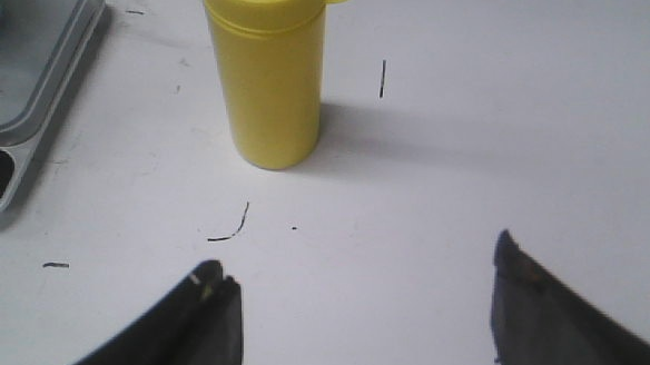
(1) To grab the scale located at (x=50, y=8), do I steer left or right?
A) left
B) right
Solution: A)
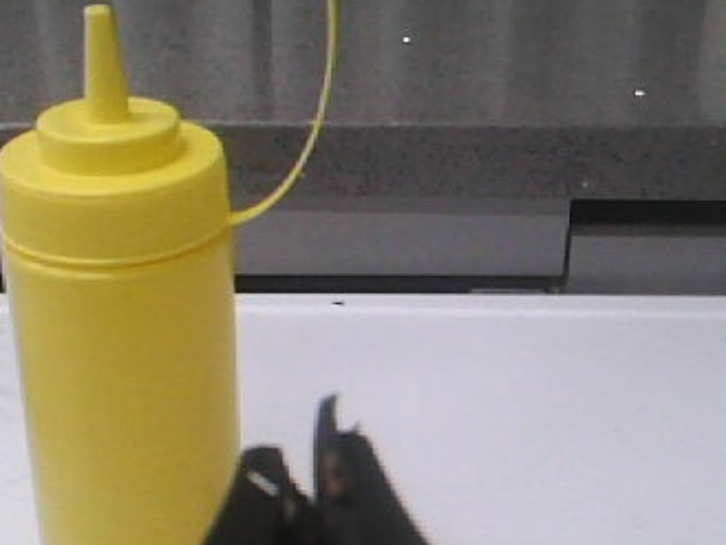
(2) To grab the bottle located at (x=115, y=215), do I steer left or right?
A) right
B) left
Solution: B)
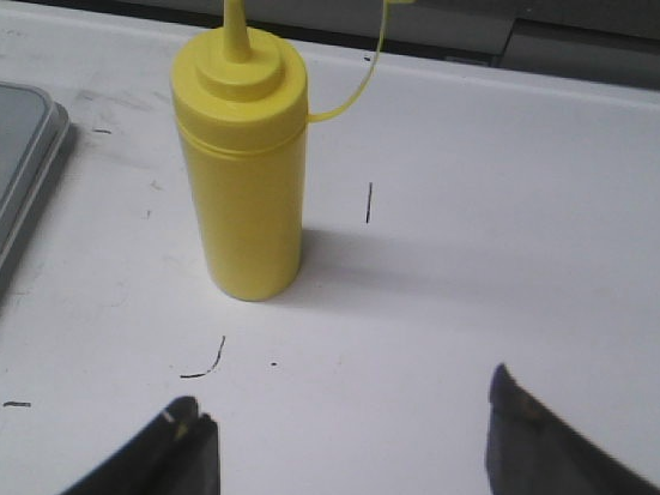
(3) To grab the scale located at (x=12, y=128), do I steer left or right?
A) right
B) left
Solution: B)
